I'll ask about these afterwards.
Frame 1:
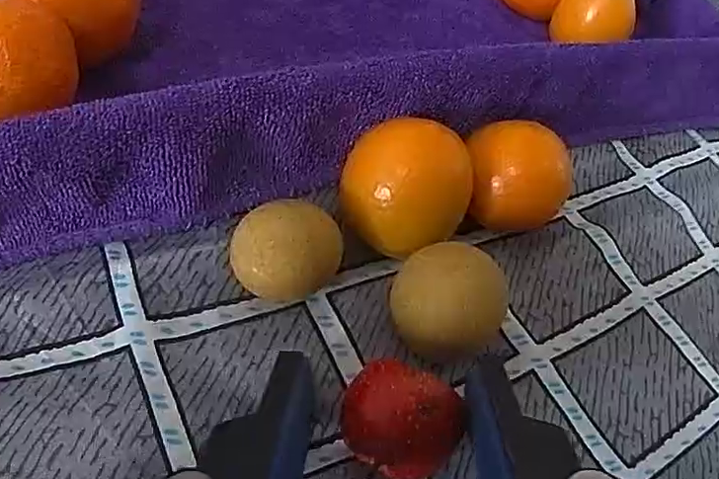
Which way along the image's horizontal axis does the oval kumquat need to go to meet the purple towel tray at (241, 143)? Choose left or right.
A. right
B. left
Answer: B
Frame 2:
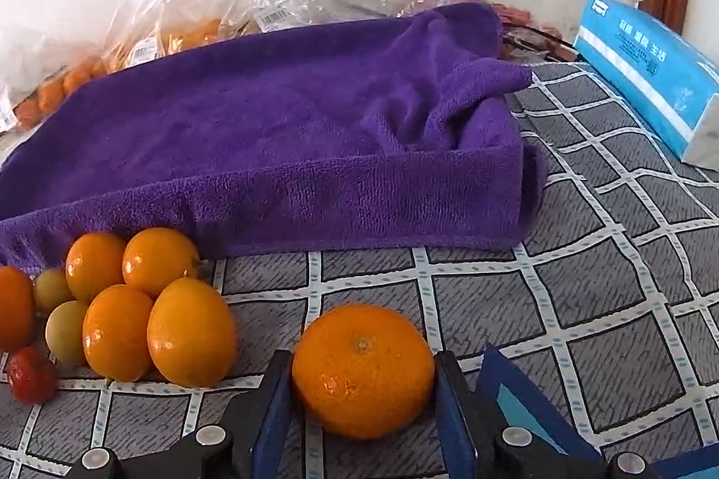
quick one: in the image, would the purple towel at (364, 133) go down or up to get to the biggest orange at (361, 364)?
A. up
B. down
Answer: B
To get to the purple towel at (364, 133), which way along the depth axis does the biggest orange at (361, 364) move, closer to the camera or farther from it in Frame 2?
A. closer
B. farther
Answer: B
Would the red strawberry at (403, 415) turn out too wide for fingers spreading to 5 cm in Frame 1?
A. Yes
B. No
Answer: B
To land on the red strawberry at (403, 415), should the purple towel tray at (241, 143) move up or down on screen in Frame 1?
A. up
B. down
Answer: B
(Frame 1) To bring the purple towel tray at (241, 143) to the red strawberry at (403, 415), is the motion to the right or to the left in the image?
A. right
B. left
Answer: A
